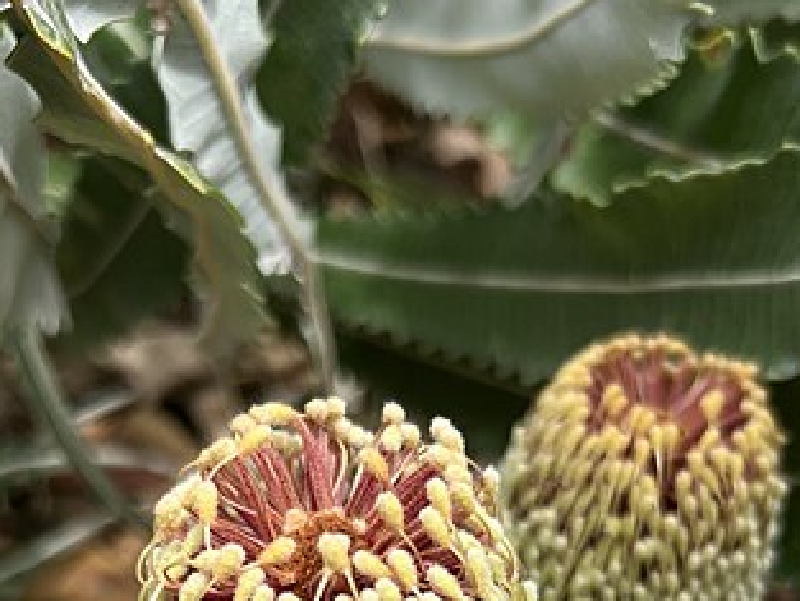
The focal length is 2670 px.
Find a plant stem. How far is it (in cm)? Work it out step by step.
Location: (67, 428)
Endpoints: (16, 336), (134, 525)
Size in pixels = √((134 - 16)² + (525 - 336)²) = 223 px
Real size ≈ 4.3 cm
Depth = focal length · real size / size in pixels = 2670 · 4.3 / 223 = 51.5 cm
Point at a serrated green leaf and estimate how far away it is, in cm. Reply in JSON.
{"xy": [609, 269], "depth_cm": 50.8}
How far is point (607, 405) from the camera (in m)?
0.442
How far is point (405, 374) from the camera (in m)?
0.547
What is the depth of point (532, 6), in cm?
48.8
